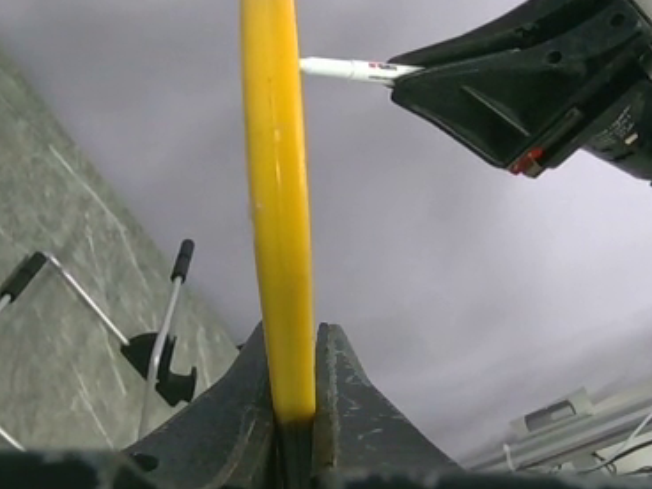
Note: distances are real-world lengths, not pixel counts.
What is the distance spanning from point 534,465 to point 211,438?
834 mm

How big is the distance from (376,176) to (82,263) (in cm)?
29.9

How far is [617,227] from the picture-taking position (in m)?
0.744

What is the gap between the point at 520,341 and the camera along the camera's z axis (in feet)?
2.691

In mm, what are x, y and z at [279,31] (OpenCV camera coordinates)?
(-6, -26, 84)

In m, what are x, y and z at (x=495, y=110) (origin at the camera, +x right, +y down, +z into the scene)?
(0.086, -0.068, 0.353)

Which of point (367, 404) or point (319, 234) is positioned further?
point (319, 234)

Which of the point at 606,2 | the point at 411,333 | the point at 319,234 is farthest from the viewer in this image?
the point at 411,333

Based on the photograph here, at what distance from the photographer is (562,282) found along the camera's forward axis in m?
0.779

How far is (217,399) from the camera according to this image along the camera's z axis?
106mm

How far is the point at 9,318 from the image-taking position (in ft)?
1.533

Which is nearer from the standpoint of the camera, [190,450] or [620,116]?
[190,450]

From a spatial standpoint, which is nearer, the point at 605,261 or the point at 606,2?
the point at 606,2

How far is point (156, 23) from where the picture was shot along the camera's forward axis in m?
0.629

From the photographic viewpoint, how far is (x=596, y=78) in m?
0.339

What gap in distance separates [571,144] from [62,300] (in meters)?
0.378

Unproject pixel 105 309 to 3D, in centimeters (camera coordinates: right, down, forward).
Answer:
(-18.1, 5.3, 57.0)

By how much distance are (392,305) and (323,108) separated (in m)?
0.244

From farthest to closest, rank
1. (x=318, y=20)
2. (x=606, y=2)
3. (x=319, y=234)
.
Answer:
(x=319, y=234)
(x=318, y=20)
(x=606, y=2)

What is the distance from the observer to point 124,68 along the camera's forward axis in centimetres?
64.8

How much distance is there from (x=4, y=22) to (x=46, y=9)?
4.1 centimetres

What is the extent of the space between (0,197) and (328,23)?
0.315m

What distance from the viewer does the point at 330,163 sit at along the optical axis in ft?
2.299
